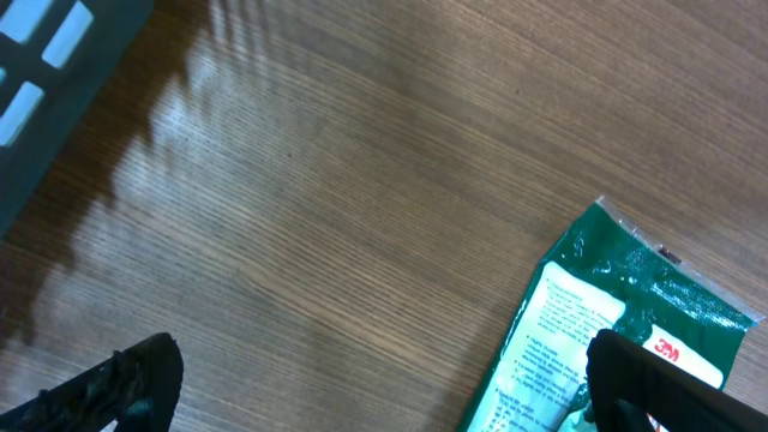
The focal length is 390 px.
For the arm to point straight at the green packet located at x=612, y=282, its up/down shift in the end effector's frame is 2.5 inches down.
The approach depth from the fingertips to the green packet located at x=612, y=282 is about 4.6 inches.
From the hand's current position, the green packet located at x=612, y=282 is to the right.
